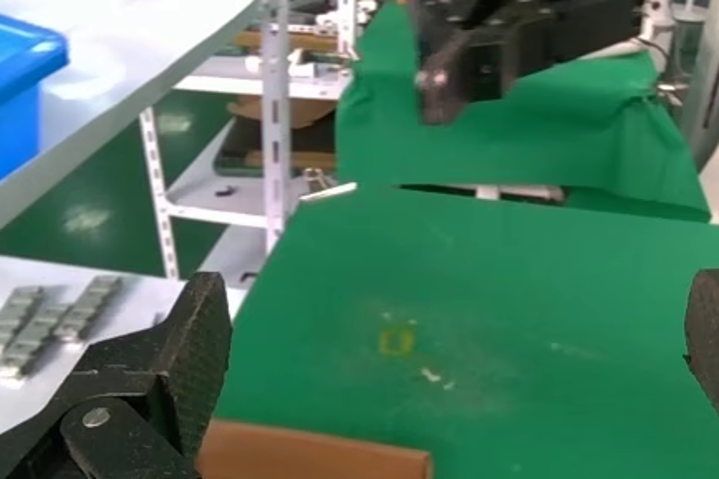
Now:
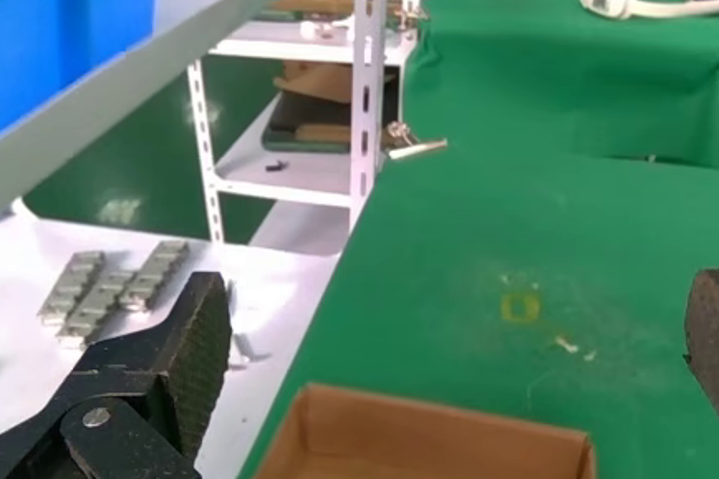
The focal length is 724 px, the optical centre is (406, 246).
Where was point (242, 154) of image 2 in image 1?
[194, 180]
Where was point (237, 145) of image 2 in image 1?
[189, 170]
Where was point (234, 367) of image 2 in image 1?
hidden
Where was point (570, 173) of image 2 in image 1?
[461, 215]
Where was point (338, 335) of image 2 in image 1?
[234, 368]
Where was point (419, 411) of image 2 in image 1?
[282, 437]
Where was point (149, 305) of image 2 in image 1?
[82, 337]
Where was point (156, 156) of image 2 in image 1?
[115, 176]
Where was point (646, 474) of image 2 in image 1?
out of view
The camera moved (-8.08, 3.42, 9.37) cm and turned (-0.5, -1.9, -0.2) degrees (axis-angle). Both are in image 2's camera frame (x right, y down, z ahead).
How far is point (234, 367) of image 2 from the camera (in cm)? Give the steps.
In image 1: hidden, so can't triangulate
Depth by eye ≈ 67.9 cm
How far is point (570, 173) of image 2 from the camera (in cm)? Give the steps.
In image 1: (461, 215)
Lens distortion: small
Corrected for the turn = (461, 215) rotated by (0.5, 1.9, 0.2) degrees = (485, 209)
Shift in x = 485 − 570 = -85 px
Pixels from centre = 485 − 406 = 79 px
Depth = (focal length × move right − pixels from centre × move ahead) / shift = (724 × (-8.08) − 79 × 9.37) / (-85) = (-5849.92 − 740.23) / (-85) = -6590.15 / (-85) = 77.5 cm
